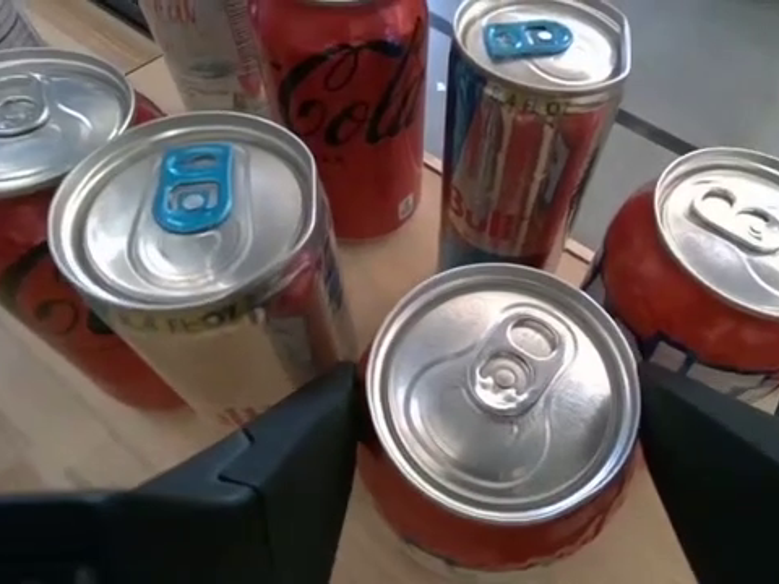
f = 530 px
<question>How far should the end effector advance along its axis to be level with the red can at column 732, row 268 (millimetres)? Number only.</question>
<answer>21</answer>
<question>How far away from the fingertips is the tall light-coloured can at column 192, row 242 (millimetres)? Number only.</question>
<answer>68</answer>
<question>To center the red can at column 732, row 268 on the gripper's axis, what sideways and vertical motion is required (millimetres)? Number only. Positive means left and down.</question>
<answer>-53, -18</answer>
